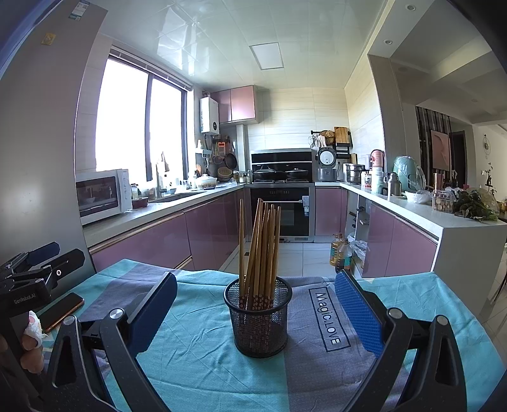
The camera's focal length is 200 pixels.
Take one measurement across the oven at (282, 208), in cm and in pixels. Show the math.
Physical size ≈ 78.5 cm
Edges: (282, 183), (282, 241)
Size in the image = 241 - 183 = 58 px
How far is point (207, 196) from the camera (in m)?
1.57
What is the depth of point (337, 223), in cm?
240.8
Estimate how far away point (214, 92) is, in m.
2.55
